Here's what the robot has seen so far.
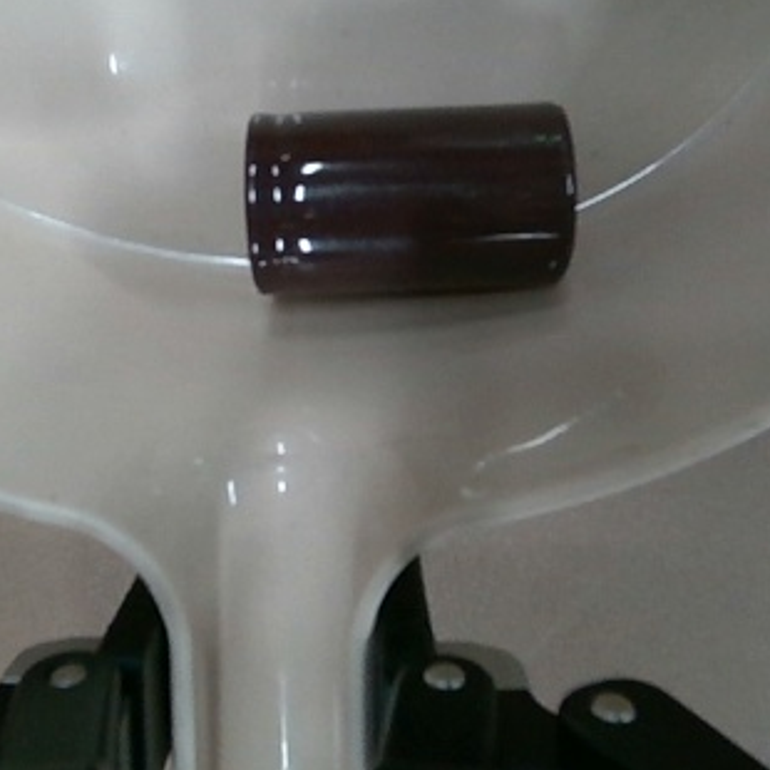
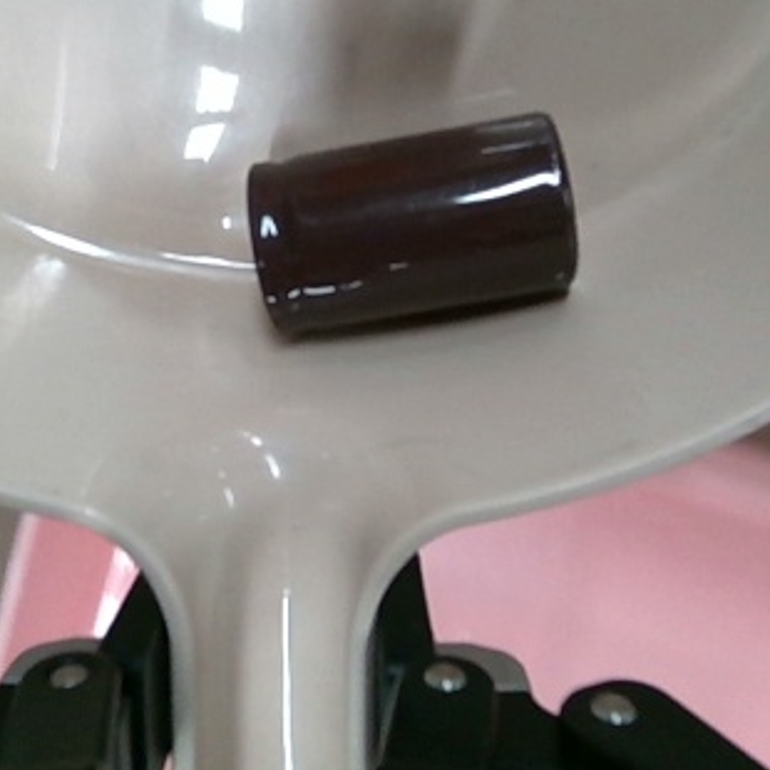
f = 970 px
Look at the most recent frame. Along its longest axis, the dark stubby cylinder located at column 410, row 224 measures 5.5 centimeters.
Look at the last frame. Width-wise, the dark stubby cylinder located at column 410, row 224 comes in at 3.2 centimeters.
